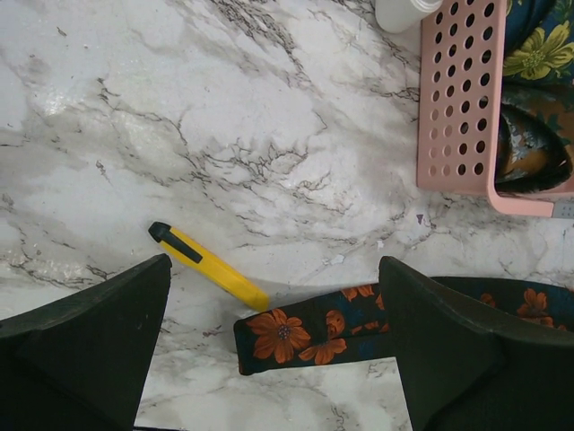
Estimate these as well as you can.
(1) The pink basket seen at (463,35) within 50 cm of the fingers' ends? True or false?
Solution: True
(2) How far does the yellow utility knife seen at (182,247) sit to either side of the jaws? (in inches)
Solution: Left 2.6 in
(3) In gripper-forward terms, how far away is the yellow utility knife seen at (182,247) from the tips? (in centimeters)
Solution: 5.5 cm
